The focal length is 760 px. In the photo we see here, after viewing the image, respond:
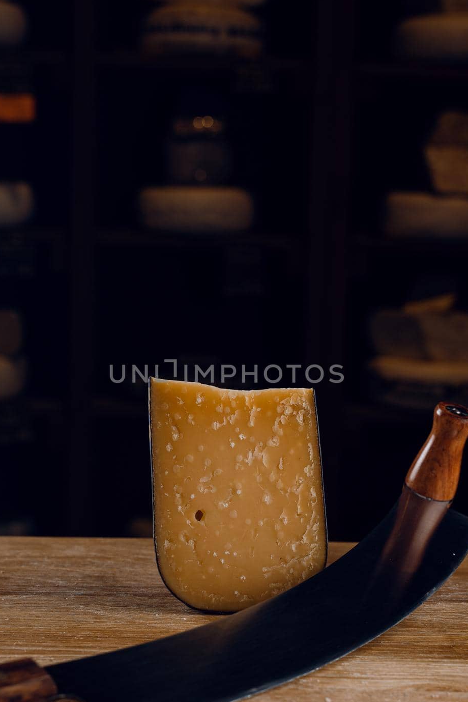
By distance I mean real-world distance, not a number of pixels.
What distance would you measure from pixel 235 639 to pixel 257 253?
1.24 m

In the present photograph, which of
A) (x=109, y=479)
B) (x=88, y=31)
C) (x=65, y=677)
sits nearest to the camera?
(x=65, y=677)

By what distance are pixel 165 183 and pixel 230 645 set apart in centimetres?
134

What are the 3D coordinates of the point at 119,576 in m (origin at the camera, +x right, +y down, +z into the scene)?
(-0.10, 0.19, 0.63)

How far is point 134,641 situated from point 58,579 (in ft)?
0.43

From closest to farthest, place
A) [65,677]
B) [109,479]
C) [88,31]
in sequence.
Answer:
[65,677], [88,31], [109,479]

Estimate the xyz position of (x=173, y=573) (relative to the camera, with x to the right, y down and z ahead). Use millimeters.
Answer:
(-46, 167, 569)

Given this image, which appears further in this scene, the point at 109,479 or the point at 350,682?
the point at 109,479

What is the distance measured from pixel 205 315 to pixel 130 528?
526 millimetres

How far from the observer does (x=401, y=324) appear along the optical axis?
161 centimetres

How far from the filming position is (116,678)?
43 centimetres

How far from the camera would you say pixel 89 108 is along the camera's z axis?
1569mm

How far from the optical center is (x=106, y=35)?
1.70 m

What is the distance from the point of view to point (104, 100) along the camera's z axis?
1677 mm

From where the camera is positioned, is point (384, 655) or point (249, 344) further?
point (249, 344)

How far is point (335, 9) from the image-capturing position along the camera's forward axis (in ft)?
5.09

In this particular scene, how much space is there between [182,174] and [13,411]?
62cm

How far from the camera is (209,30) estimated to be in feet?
5.10

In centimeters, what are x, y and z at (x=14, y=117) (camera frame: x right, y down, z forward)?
(-49, -52, 171)

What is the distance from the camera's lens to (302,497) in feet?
1.92

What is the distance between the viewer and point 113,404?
1.65m

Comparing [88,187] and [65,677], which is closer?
[65,677]

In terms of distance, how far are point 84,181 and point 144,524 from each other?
77 centimetres
